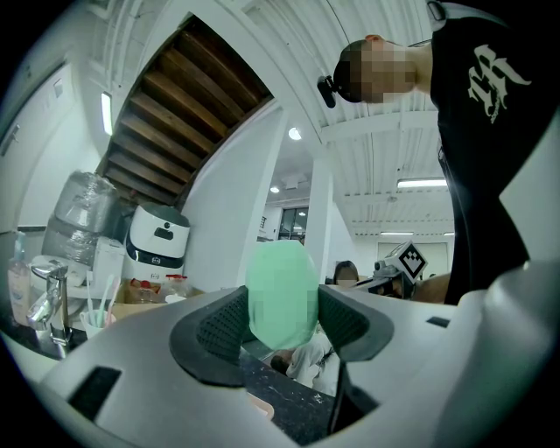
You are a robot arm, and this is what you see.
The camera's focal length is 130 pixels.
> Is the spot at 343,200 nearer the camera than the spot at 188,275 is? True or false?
false
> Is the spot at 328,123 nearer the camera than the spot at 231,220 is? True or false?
false
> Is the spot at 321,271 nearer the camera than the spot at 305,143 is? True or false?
true
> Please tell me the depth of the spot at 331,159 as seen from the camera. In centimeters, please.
183 cm
